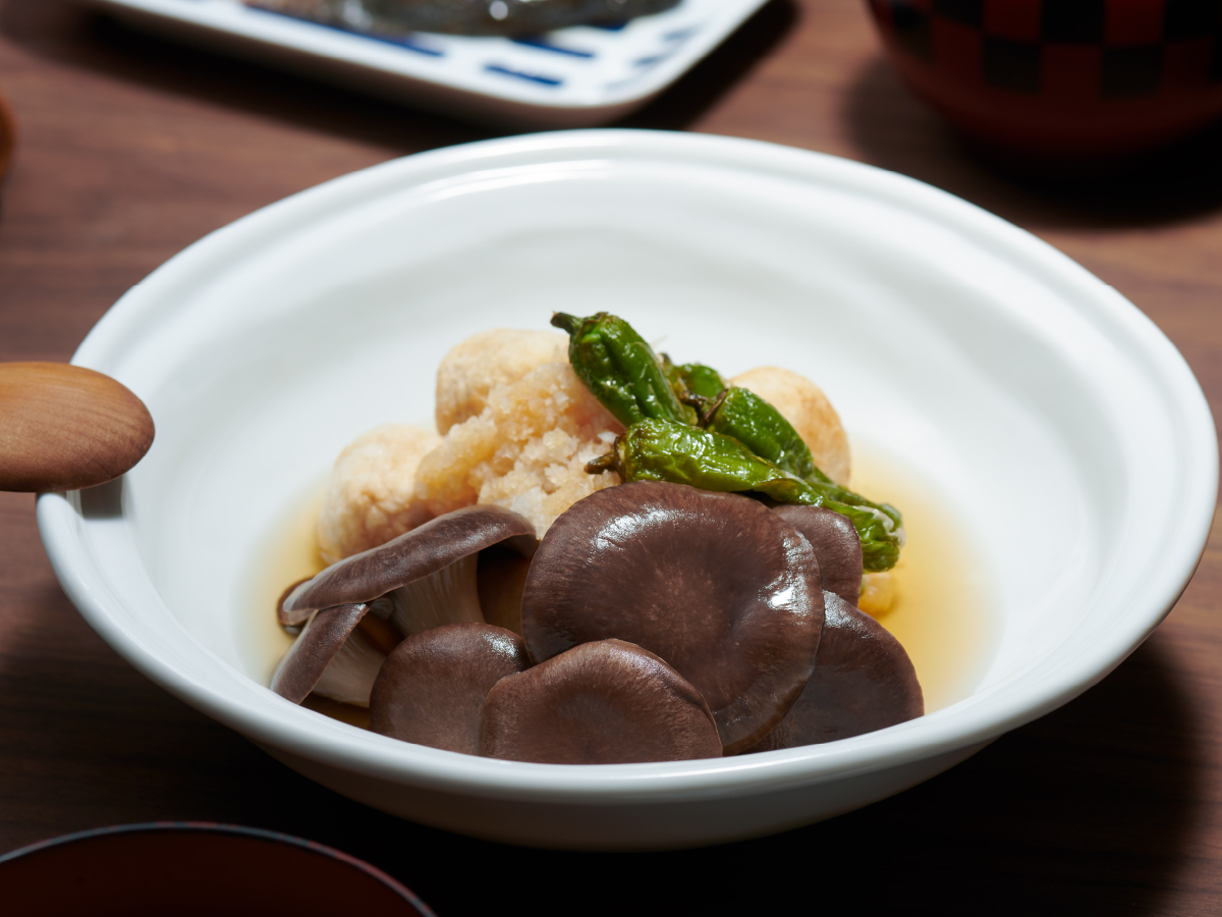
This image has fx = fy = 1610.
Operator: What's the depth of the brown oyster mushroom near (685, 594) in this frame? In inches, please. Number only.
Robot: 10.4
